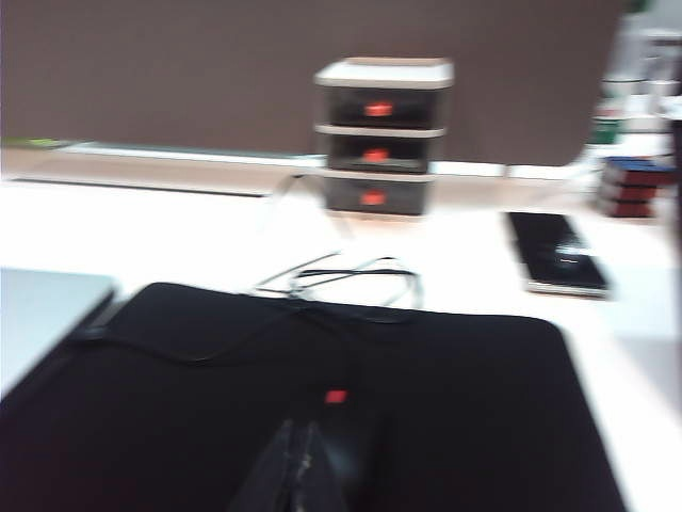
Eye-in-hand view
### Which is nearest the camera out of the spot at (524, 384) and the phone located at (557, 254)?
The spot at (524, 384).

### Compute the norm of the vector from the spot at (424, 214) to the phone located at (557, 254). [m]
Approximately 0.149 metres.

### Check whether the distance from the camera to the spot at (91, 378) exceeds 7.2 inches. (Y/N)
Y

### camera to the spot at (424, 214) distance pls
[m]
About 0.554 metres.

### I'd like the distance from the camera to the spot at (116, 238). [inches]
Approximately 20.3 inches.

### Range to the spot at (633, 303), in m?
The depth is 0.414 metres.

